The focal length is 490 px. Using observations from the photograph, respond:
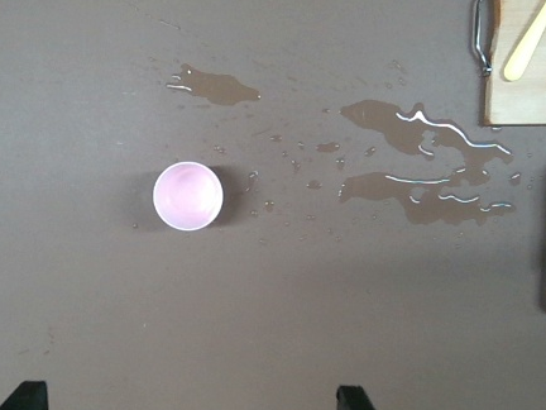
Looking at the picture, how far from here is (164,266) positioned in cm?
62.4

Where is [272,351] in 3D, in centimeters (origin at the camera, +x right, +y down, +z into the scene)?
(-0.1, 19.3, 64.4)

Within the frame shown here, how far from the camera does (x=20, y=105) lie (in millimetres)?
591

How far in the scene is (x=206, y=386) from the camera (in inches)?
25.30

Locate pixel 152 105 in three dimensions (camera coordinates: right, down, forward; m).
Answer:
(-0.150, -0.123, 0.603)

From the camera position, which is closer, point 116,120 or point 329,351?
point 116,120

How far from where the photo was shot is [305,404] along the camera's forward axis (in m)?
0.65

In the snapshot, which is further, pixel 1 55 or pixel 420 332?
pixel 420 332

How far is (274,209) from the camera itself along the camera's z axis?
0.63 meters

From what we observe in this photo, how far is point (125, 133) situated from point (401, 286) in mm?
402

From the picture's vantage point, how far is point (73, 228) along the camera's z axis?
61.1cm

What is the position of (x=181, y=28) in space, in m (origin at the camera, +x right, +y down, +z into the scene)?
(-0.112, -0.214, 0.597)

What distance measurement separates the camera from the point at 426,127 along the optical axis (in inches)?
24.71

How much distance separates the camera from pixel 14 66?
1.924 feet

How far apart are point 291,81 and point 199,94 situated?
11.4 cm

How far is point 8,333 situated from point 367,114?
1.797ft

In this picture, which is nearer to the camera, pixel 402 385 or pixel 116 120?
pixel 116 120

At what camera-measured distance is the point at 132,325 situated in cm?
62.8

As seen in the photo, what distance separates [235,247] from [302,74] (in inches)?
9.06

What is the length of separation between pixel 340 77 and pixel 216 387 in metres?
0.43

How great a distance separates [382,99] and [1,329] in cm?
57.7
